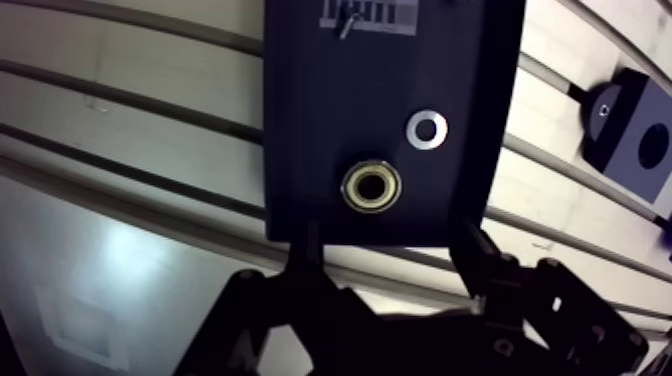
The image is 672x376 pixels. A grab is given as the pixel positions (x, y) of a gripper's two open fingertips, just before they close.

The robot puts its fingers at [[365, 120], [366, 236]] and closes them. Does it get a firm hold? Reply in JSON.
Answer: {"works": false, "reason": "blocked"}

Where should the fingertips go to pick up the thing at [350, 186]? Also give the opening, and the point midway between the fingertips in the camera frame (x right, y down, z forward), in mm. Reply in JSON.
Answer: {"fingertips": [[325, 195], [415, 169]], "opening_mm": 55, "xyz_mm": [28, -6, 223]}

